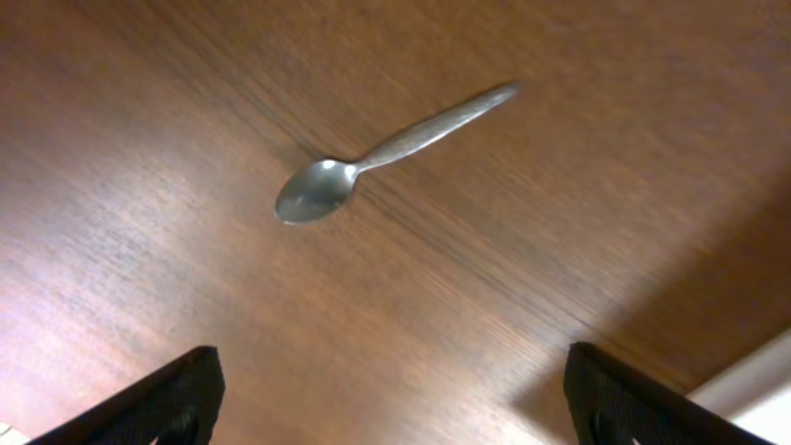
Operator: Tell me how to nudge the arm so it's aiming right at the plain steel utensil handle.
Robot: You point straight at the plain steel utensil handle after moving 1.0cm to the right and 2.2cm up.
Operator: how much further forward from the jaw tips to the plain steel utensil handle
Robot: The approach-axis offset between the TCP and the plain steel utensil handle is 12.9cm.
